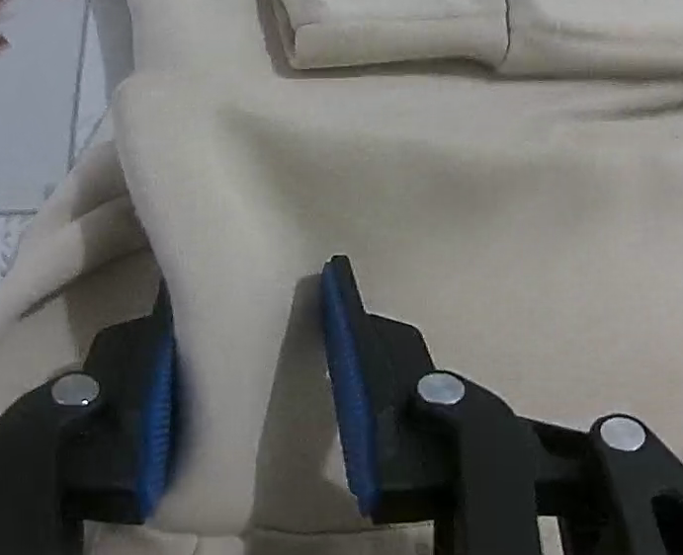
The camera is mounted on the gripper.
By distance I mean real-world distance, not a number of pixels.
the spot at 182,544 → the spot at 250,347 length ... 0.041 m.
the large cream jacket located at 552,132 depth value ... 0.153 m.
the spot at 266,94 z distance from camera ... 0.139 m.
